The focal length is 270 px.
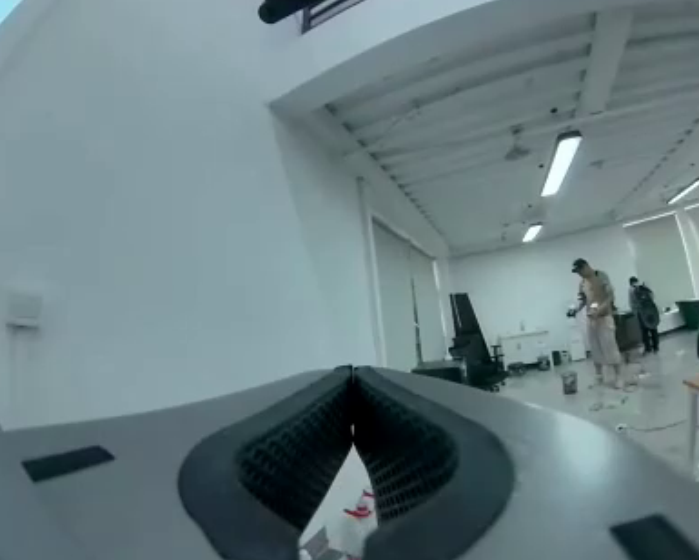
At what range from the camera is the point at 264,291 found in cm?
114.9

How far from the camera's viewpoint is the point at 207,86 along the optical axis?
2.989ft

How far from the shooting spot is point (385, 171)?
2532mm

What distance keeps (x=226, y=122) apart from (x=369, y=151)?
56.80 inches

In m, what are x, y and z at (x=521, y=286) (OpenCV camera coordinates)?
(3.403, 0.219, 4.945)

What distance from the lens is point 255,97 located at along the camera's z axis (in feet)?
3.839

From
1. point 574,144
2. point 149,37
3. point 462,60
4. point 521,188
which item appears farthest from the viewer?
point 521,188

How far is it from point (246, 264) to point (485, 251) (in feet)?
17.505

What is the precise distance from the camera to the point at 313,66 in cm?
112.7

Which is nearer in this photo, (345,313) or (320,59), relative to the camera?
(320,59)

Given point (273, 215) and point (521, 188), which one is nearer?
point (273, 215)

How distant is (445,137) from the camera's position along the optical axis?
2.017 metres

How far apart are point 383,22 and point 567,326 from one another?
5871 millimetres

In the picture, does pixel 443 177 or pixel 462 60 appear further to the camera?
pixel 443 177

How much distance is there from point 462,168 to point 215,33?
2432 millimetres

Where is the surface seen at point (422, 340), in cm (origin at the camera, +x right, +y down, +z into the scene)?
(106.2, 91.4, 401.0)

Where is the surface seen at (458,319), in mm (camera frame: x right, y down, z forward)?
(2124, 806, 5227)

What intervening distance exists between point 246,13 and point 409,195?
8.174ft

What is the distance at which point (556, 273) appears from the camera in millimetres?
4663

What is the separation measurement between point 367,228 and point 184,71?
5.444ft

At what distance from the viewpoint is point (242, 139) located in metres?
1.089

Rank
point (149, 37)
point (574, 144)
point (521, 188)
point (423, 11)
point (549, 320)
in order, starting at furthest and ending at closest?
point (549, 320) → point (521, 188) → point (574, 144) → point (423, 11) → point (149, 37)

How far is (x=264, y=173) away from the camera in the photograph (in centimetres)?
121.1
